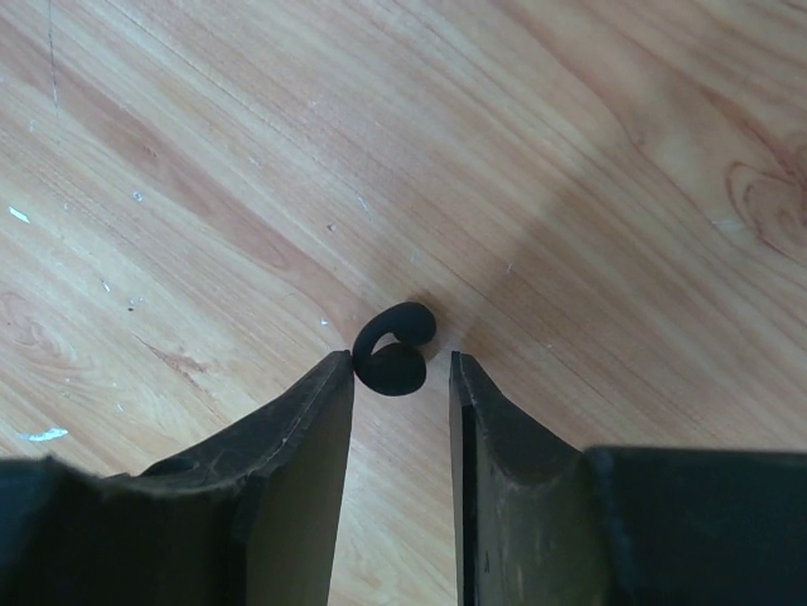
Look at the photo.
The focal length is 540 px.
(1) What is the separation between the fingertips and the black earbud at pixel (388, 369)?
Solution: The black earbud at pixel (388, 369) is 0.6 cm away.
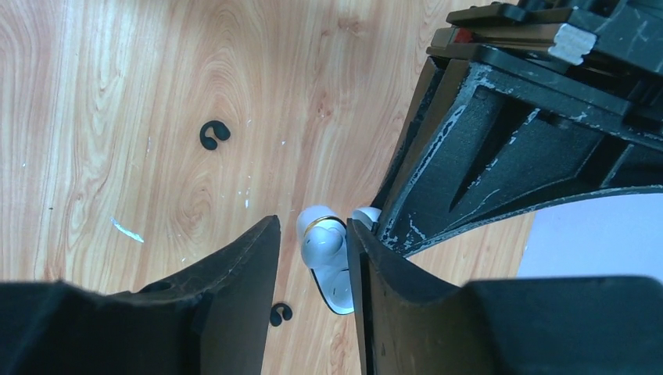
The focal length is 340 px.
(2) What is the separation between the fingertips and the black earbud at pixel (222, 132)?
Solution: The black earbud at pixel (222, 132) is 18.7 cm away.
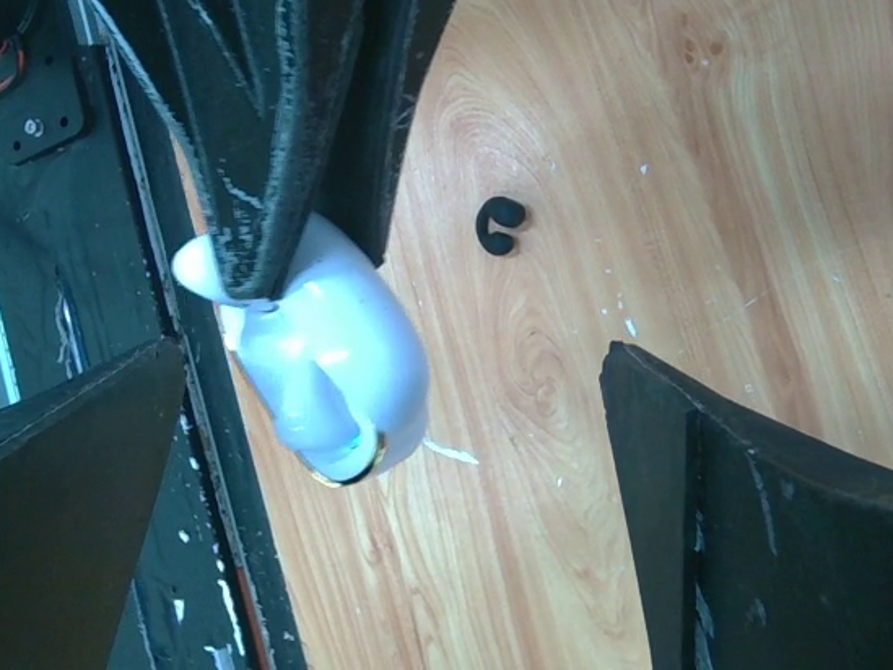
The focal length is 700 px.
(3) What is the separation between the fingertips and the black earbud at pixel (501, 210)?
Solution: The black earbud at pixel (501, 210) is 18.2 cm away.
